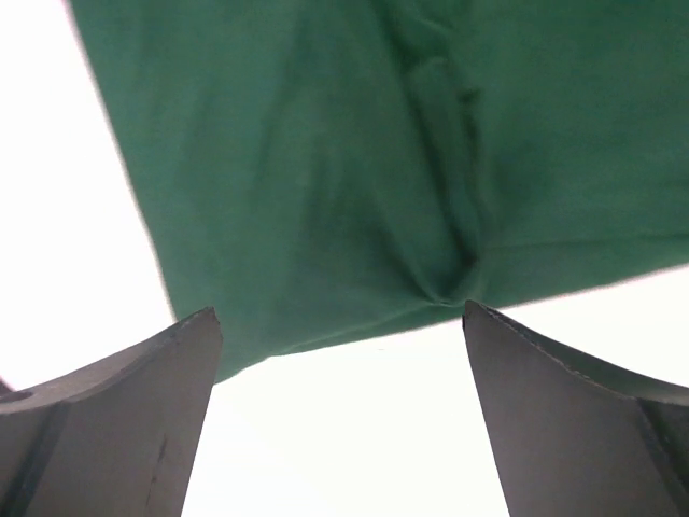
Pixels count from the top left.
[INFO] depth to the spot at (512, 52): 209 mm
[INFO] camera range to the spot at (67, 157): 269 mm
[INFO] the spot at (407, 368) distance from the spot at (325, 45): 185 mm
[INFO] distance from camera to the spot at (407, 368): 249 mm
